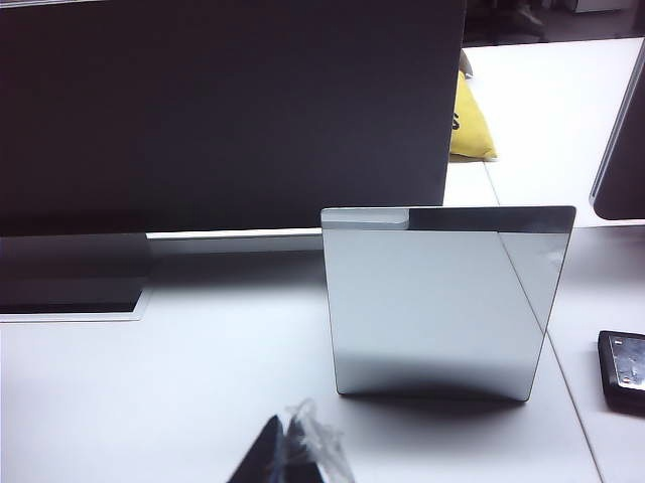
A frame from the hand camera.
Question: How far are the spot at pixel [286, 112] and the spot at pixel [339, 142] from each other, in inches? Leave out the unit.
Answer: 3.0

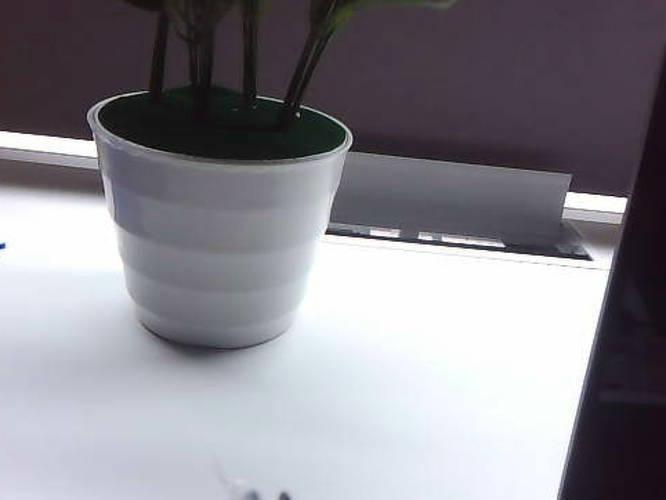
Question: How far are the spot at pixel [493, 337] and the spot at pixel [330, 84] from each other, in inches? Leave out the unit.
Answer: 13.2

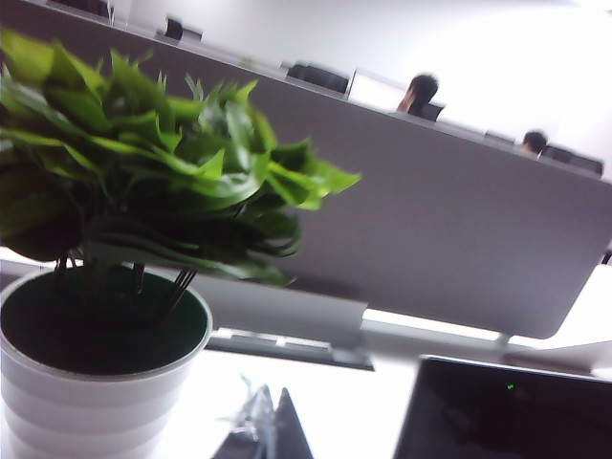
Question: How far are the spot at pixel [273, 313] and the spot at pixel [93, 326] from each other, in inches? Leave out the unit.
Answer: 13.1

